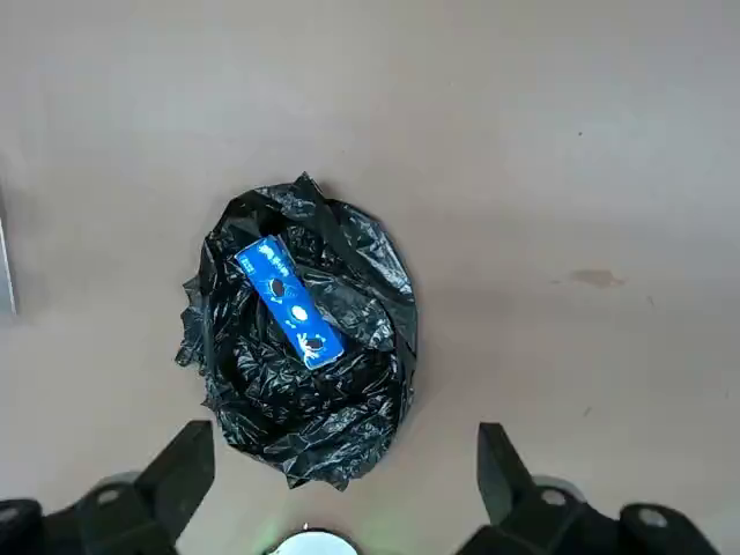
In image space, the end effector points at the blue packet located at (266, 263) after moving up.
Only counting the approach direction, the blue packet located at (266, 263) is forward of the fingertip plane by thirty-nine centimetres.
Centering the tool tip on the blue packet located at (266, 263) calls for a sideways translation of thirteen centimetres left.
